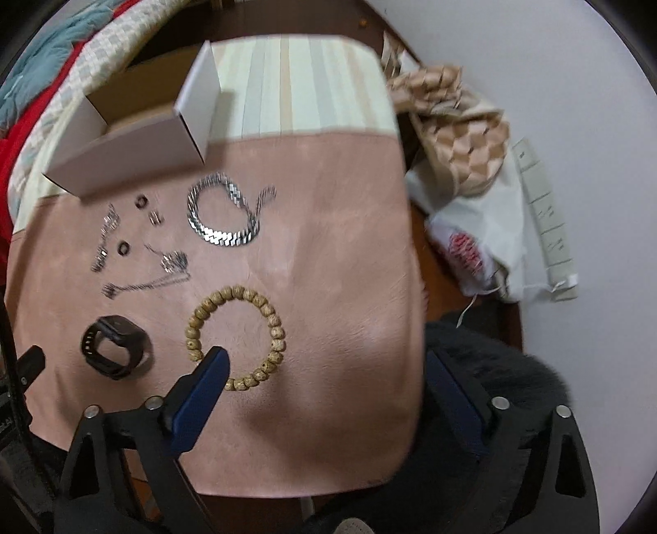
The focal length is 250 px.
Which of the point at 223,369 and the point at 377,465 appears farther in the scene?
the point at 377,465

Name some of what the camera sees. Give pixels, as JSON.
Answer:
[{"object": "chunky silver chain bracelet", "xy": [225, 215]}, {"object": "wooden bead bracelet", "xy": [235, 337]}, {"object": "black smartwatch", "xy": [116, 346]}]

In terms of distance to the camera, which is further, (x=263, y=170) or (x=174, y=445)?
(x=263, y=170)

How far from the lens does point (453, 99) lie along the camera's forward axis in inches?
18.10

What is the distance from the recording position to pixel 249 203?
19.2cm

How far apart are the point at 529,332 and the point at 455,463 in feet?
2.186

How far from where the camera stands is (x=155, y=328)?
0.168 meters

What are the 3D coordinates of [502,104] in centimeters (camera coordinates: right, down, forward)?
(52.0, -51.7, 47.5)

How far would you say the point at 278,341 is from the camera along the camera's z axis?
0.177 meters

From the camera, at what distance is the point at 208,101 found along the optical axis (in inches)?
7.31

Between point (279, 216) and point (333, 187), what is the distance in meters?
0.052

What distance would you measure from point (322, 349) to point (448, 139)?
0.624 m

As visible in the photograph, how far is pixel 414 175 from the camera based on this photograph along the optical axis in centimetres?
61.8

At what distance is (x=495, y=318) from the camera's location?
24.53 inches

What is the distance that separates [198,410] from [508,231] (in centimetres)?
65.5

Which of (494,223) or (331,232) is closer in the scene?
(331,232)

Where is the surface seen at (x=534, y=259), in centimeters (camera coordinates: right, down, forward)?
(56.2, -5.2, 51.5)

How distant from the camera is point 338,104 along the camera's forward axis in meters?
0.219
